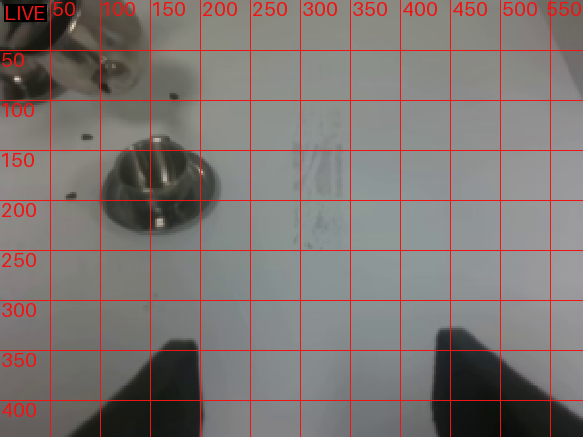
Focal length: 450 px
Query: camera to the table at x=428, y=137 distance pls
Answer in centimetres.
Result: The table at x=428, y=137 sits about 51.7 centimetres away.
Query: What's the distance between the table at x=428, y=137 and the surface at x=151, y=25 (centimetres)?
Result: I get 41.5 centimetres.
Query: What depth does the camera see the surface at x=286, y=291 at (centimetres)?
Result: 38.7 centimetres.
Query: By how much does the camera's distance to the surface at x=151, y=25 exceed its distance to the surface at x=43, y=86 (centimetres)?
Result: It's 11.2 centimetres deeper.
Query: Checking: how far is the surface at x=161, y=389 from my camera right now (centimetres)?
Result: I'd say 8.9 centimetres.
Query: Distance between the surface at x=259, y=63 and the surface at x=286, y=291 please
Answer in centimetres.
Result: roughly 33.9 centimetres
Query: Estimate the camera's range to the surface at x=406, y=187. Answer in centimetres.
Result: The camera is 46.8 centimetres from the surface at x=406, y=187.
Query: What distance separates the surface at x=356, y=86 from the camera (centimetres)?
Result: Close to 57.5 centimetres.
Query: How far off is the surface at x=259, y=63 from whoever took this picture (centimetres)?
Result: Depth: 60.2 centimetres.
